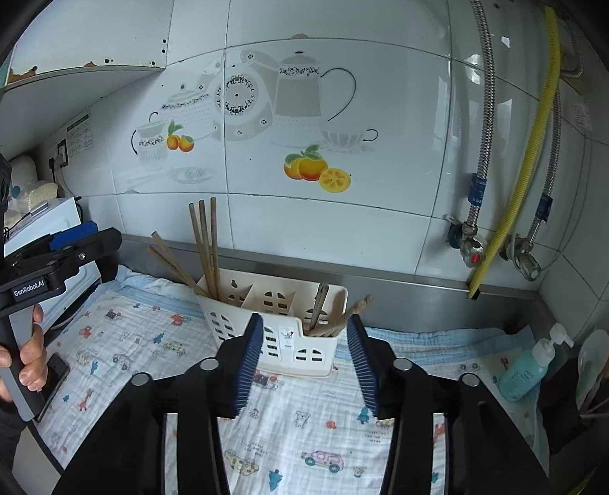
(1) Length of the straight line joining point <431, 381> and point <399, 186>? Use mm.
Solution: 305
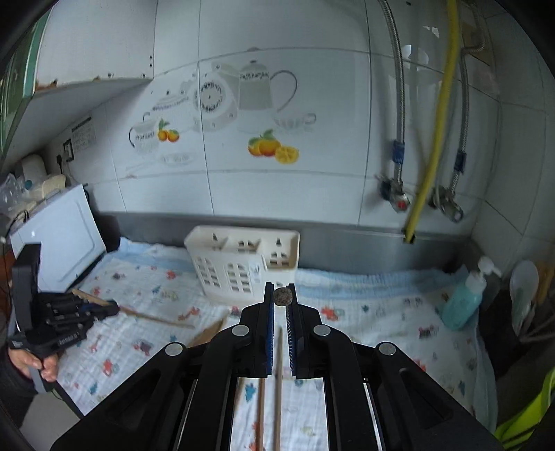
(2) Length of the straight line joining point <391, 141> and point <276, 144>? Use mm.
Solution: 222
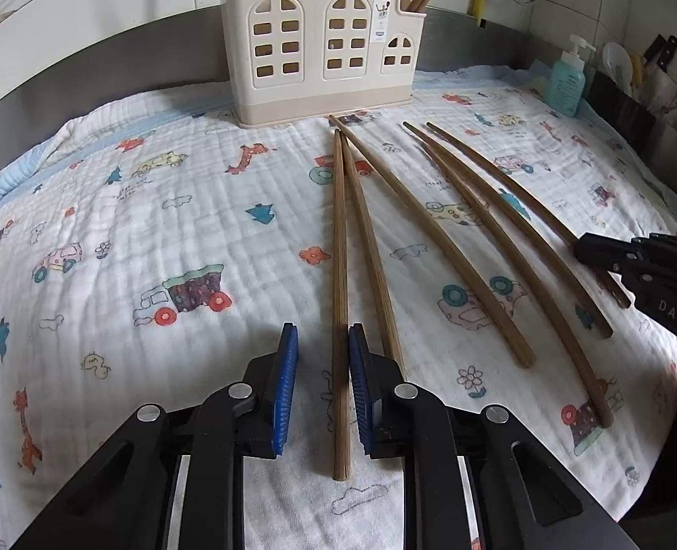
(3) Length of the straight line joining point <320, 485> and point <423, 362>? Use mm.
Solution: 68
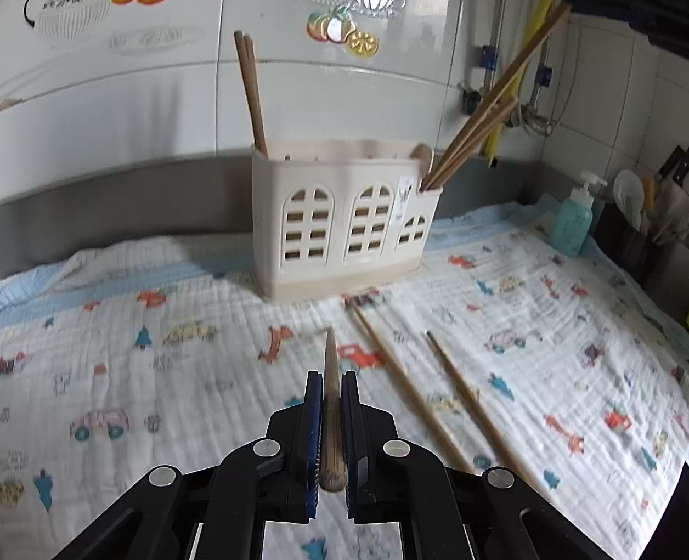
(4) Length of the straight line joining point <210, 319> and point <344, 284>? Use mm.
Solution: 137
